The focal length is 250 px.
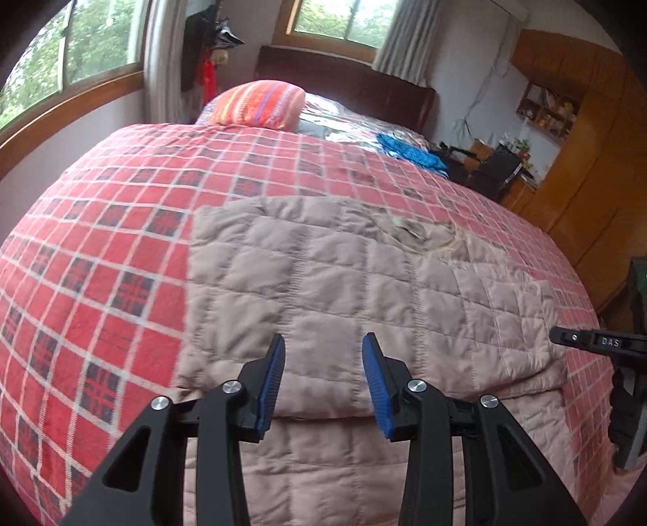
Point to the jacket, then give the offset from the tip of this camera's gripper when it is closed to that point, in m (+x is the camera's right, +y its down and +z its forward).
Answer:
(343,283), offset (0.016, -0.027, 0.070)

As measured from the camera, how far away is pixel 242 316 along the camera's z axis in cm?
16.5

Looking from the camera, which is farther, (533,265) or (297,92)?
(297,92)

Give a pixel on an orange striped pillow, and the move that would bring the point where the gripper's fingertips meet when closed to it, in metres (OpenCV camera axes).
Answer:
(259,103), offset (-0.320, -0.874, 0.843)

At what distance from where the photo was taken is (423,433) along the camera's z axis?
5.5 centimetres

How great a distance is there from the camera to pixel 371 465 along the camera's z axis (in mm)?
131

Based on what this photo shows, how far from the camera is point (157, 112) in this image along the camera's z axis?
104.8cm

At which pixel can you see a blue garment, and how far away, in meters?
(408,152), 1.383 meters

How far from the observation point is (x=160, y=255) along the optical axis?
0.710 feet

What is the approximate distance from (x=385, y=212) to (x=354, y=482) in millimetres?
339

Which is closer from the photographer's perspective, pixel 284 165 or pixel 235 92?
pixel 284 165

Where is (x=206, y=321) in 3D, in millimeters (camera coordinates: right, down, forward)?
(-82, 33, 155)

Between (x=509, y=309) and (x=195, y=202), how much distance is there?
41.1cm

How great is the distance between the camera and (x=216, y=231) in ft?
0.680

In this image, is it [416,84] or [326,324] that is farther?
[416,84]

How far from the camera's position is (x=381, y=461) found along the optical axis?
0.134 meters

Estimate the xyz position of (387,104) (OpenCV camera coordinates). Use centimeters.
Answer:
(61.7, -165.7, 194.1)

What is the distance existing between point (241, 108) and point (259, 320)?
1209 mm

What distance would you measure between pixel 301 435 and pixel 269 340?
7.0 centimetres

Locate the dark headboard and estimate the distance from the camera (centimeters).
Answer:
(355, 85), 182.8 centimeters

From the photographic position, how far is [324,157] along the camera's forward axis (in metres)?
0.440
